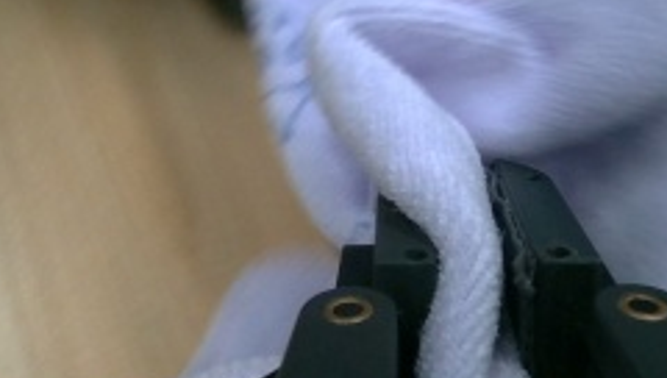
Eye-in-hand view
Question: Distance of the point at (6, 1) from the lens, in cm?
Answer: about 19.5 cm

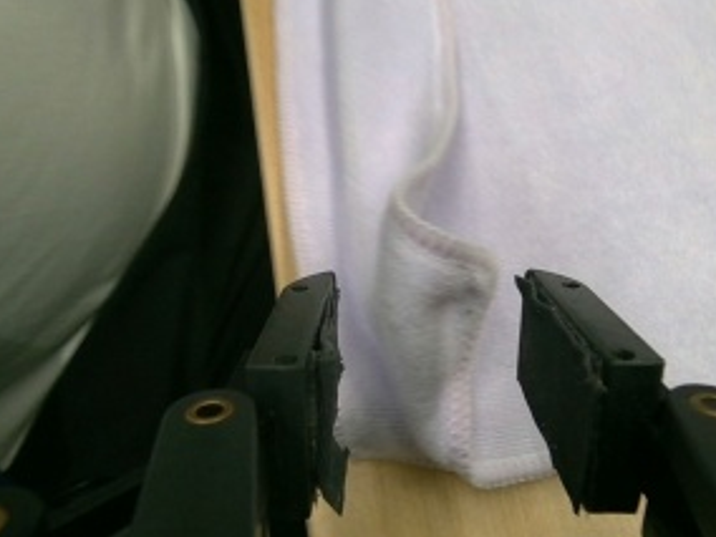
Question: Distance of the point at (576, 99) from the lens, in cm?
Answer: about 21.9 cm

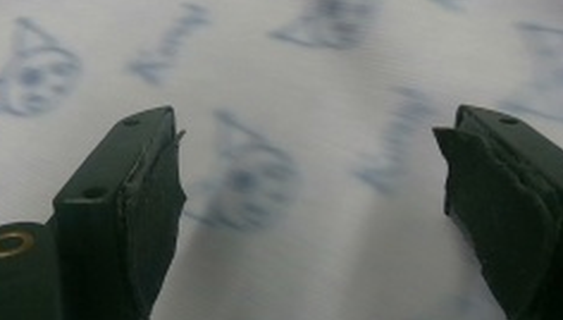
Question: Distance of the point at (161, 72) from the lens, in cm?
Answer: about 16.3 cm

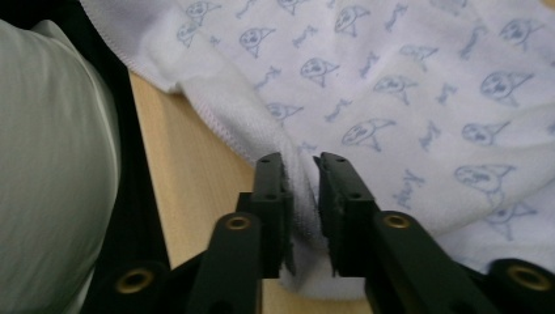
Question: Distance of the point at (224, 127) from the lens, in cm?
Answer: about 16.6 cm

